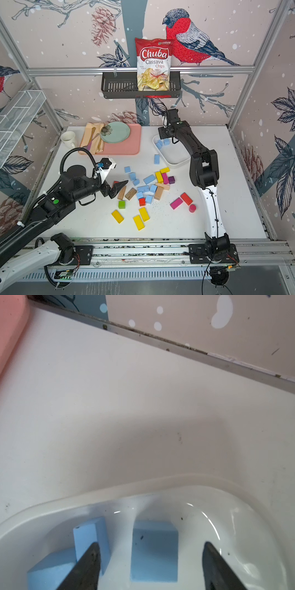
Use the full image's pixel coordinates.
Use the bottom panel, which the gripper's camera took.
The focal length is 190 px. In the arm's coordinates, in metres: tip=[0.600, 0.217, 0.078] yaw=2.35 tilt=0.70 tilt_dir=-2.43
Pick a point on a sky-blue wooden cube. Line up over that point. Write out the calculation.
Sky-blue wooden cube: at (153, 554)
Going straight down, the gripper lands at: (150, 540)
Error right in the picture ≈ 0.003 m
Error up in the picture ≈ -0.008 m
Picture right, in the arm's axes = (cos(yaw), sin(yaw)) = (cos(2.35), sin(2.35)) = (-0.703, 0.711)
Picture up, in the arm's axes = (-sin(yaw), cos(yaw)) = (-0.711, -0.703)
Move = error right · picture right + error up · picture up = 0.003 · (-0.703, 0.711) + (-0.008) · (-0.711, -0.703) = (0.004, 0.008) m
Goal = tip + move = (0.600, 0.217) + (0.004, 0.008) = (0.604, 0.225) m
Length of the move = √(0.004² + 0.008²) = 0.009 m
Lined up already (within 0.02 m)? 0.009 < 0.02, so yes
